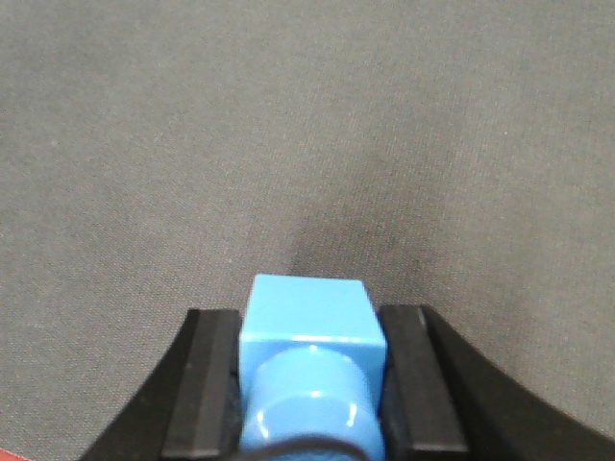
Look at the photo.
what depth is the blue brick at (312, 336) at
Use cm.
roughly 9.2 cm
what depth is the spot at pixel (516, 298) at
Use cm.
roughly 28.4 cm
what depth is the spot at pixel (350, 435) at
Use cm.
roughly 7.9 cm
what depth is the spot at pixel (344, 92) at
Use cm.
roughly 33.7 cm
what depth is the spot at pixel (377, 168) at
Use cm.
roughly 31.7 cm
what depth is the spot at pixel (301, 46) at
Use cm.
roughly 35.2 cm
